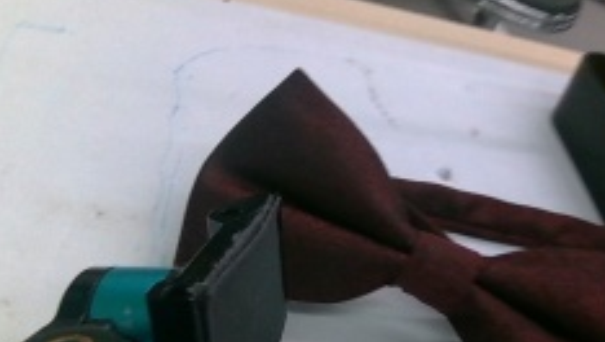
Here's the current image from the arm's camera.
(1) which of point (x=63, y=180) and point (x=590, y=107) does the camera see from farther away
Solution: point (x=590, y=107)
(2) How far away does point (x=277, y=60) sit from the point where this was shot? In cm, please. Number only.
Solution: 22.6
(3) Which has the larger depth value, point (x=298, y=180) or point (x=492, y=159)?
Solution: point (x=492, y=159)
(4) Tell me the distance from the camera to point (x=365, y=275). In cm, please. Number only.
Solution: 13.1
(5) Please give distance of point (x=277, y=60) from point (x=492, y=159). In cm, please. Number only.
Solution: 9.2
(6) what depth is point (x=523, y=16) at
In cm, please. Number only.
Solution: 96.5
